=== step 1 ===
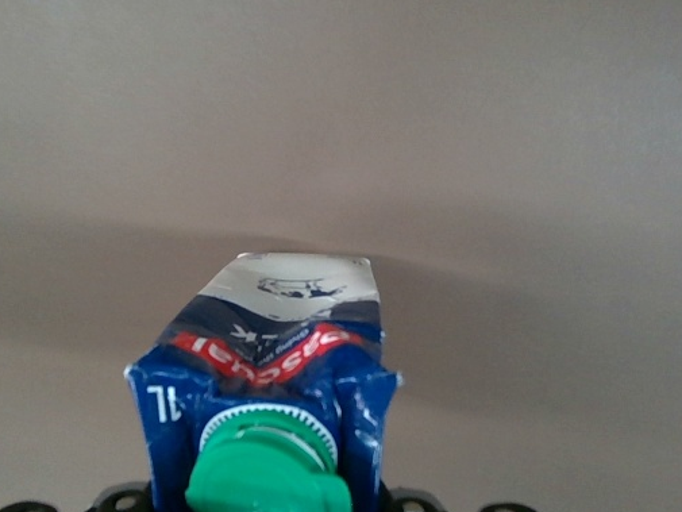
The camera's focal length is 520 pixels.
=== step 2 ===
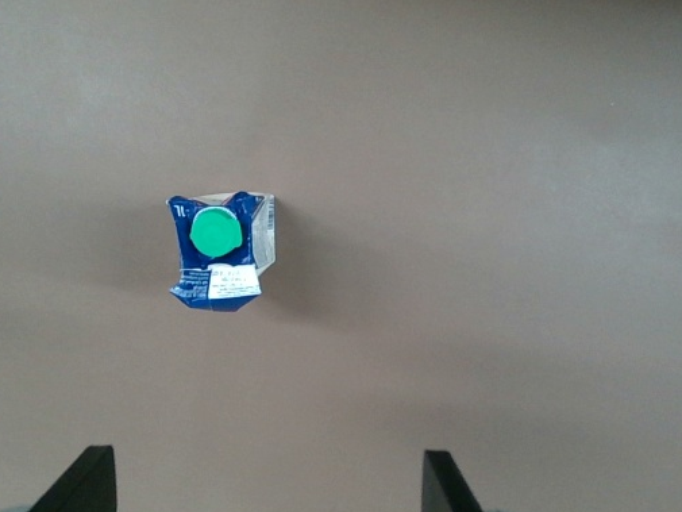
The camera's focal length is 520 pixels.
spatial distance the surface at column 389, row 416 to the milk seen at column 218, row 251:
31.4 centimetres
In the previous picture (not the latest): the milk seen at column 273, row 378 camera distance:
11.8 centimetres
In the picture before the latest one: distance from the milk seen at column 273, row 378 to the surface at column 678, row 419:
39.1 centimetres
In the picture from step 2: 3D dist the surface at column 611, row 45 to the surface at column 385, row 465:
49.9 centimetres
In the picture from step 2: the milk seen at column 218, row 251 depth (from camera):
35.2 centimetres
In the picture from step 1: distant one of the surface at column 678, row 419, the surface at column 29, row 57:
the surface at column 678, row 419
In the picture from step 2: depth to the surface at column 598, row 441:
59.1 centimetres
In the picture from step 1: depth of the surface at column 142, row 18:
30.1 centimetres
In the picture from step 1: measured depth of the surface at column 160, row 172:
32.4 centimetres
